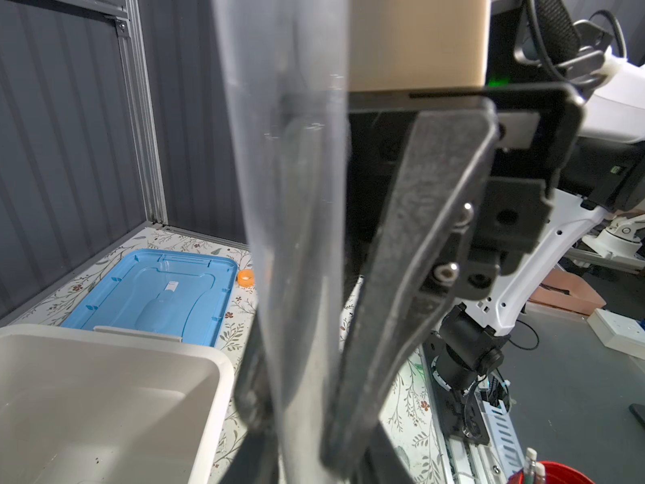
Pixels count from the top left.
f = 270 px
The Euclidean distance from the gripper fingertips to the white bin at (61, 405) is 0.357 meters.
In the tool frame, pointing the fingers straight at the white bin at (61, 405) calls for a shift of 0.271 meters left and 0.192 meters down.
